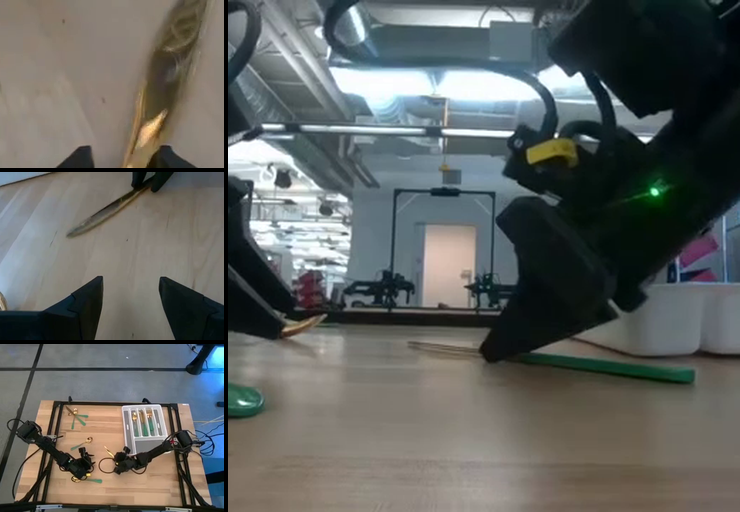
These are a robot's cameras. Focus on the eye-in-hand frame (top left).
[request] I want to know how far the knife at (x=162, y=123) is from the camera.
A: 0.20 m B: 0.05 m C: 0.02 m D: 0.10 m
[reply] D
[request] Depth reading at point (x=124, y=92)?
A: 0.11 m B: 0.22 m
[reply] A
[request] What's the range from the camera to point (x=118, y=102)?
A: 0.18 m B: 0.04 m C: 0.06 m D: 0.10 m
[reply] D
[request] Point (x=138, y=144) or point (x=53, y=32), which one's closer?
A: point (x=138, y=144) B: point (x=53, y=32)
[reply] A
[request] How far away from the viewer does point (x=202, y=71) sit?
A: 0.22 m B: 0.05 m C: 0.11 m D: 0.03 m
[reply] C
